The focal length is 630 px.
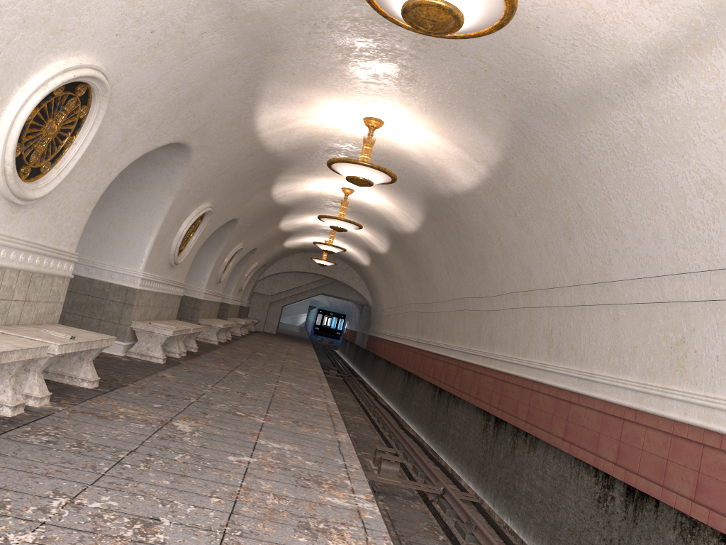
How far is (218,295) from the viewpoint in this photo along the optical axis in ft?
56.6

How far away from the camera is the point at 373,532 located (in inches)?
143

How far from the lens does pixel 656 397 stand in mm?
5578

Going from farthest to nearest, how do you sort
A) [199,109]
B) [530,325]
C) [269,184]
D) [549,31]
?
[269,184] > [530,325] > [199,109] > [549,31]

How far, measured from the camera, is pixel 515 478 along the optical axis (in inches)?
336

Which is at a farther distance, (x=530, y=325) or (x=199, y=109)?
(x=530, y=325)

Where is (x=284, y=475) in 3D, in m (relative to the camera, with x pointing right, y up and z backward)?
(-0.55, -1.43, -4.43)

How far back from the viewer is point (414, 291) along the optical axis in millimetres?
17528

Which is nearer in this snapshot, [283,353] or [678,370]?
[678,370]

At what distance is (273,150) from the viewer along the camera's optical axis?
10096mm

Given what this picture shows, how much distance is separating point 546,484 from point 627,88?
477 centimetres

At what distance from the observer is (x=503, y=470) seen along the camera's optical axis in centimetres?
906

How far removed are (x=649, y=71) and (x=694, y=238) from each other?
1.40m

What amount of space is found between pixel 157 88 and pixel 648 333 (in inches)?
202

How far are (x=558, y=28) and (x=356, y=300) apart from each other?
25656 mm

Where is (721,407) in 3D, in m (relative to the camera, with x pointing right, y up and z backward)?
(2.68, -1.01, -4.70)

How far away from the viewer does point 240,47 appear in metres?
6.07

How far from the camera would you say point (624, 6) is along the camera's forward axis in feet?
14.4

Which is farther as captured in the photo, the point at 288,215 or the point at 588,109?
the point at 288,215

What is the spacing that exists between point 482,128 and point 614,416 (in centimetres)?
355

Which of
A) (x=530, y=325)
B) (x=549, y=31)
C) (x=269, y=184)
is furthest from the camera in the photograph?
(x=269, y=184)

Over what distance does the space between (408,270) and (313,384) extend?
22.7ft

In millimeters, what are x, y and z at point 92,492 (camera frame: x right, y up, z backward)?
(-1393, -1130, -3237)
